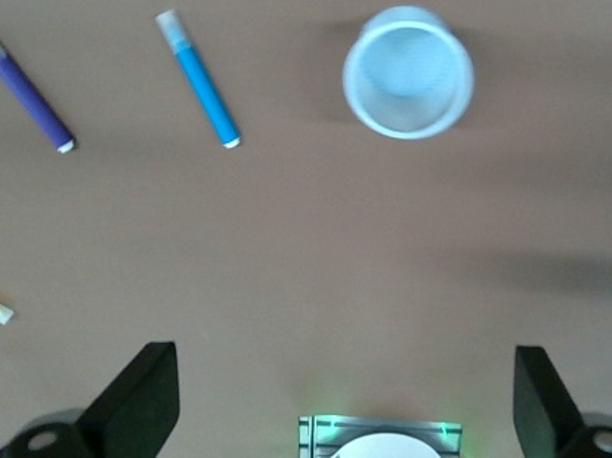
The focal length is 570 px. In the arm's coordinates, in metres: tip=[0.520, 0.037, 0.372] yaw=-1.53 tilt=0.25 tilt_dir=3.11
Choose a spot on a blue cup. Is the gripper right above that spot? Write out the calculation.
Blue cup: pixel (408, 73)
Where the gripper would land: (381, 69)
Gap right in the image ~ 0.024 m
Gap up in the image ~ -0.004 m
Image right, in the arm's axes = (cos(yaw), sin(yaw)) = (cos(-1.53), sin(-1.53)) = (0.041, -0.999)
Image up, in the arm's axes = (-sin(yaw), cos(yaw)) = (0.999, 0.041)
Move = gap right * image right + gap up * image up = 0.024 * (0.041, -0.999) + (-0.004) * (0.999, 0.041) = (-0.003, -0.024) m
New position = tip + move = (0.520, 0.037) + (-0.003, -0.024) = (0.517, 0.013) m
Distance to move = sqrt((-0.003)**2 + (-0.024)**2) = 0.024 m
Lined up (within 0.02 m)? 0.024 >= 0.02, so no
